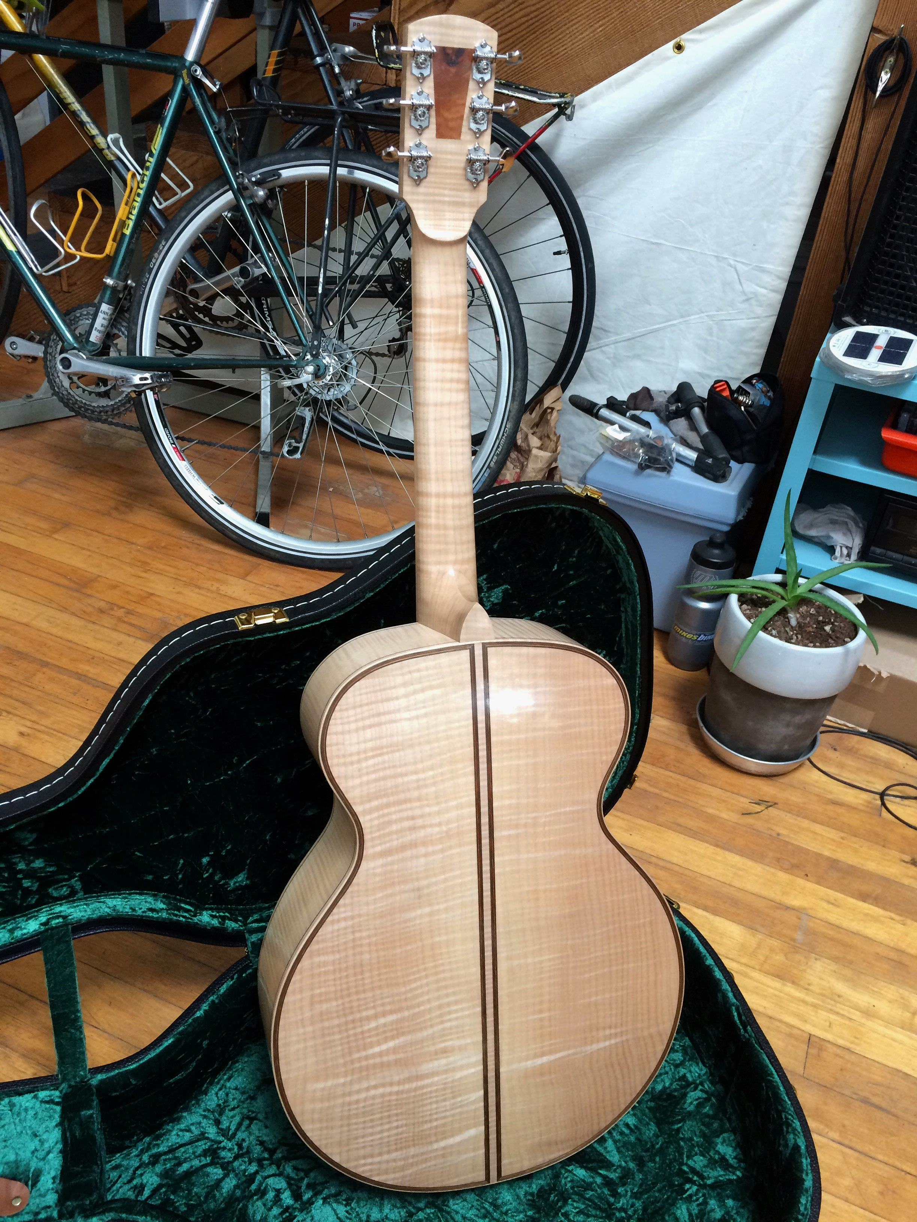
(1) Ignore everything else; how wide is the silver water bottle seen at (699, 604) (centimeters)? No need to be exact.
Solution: 7 cm.
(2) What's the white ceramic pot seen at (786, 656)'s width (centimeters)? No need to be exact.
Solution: 19 cm.
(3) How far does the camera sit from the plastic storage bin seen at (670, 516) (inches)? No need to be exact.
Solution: 78 in.
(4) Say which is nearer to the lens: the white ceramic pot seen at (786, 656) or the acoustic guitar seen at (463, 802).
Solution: The acoustic guitar.
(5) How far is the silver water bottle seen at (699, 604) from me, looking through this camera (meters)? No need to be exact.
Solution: 1.94 m.
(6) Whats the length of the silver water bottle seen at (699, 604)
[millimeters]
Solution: 219 mm.
